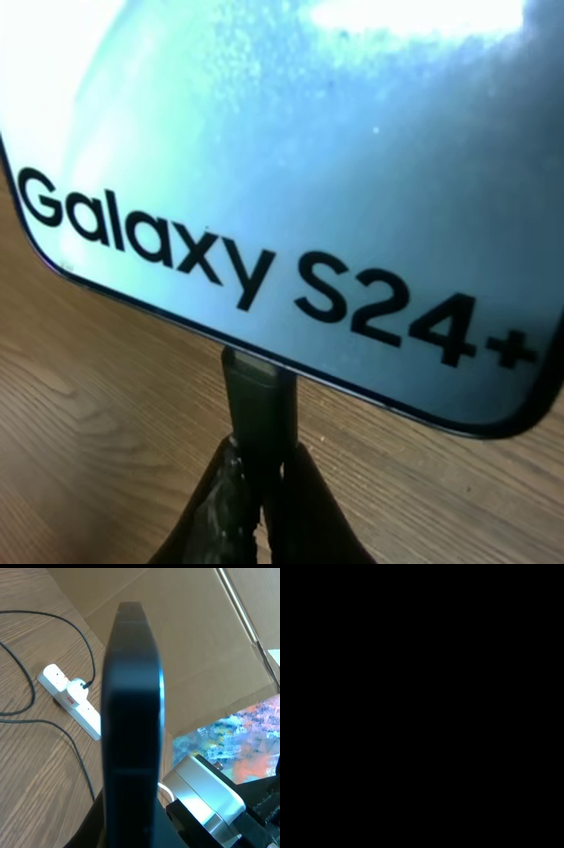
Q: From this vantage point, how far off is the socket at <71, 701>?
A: Around 21.2 inches
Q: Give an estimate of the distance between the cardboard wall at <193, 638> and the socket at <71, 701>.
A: Around 19.8 inches
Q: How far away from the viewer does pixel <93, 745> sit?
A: Around 23.3 inches
